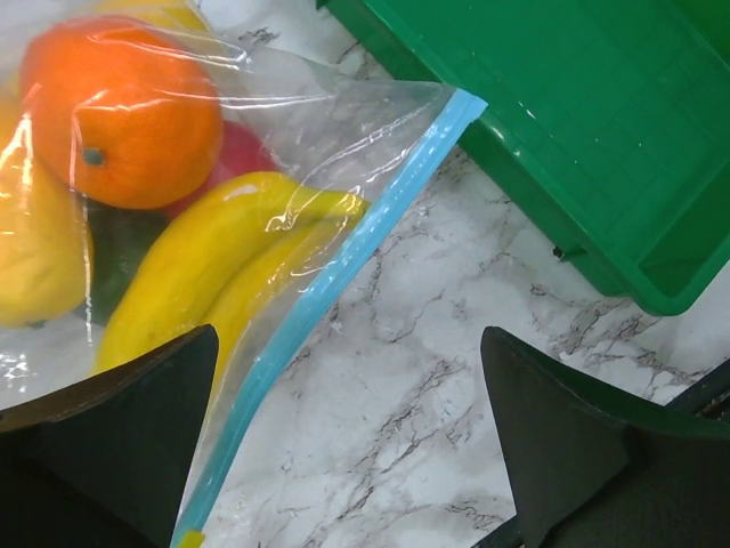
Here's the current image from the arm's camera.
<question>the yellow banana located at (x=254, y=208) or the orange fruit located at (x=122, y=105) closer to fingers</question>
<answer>The yellow banana is nearer.</answer>
